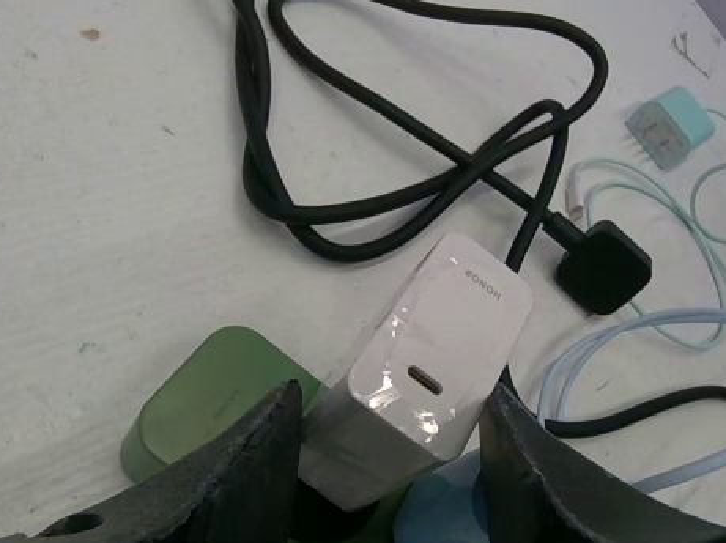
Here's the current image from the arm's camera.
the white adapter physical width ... 28 mm
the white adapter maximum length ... 74 mm
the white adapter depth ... 122 mm
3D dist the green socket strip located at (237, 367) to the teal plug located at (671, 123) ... 316 mm
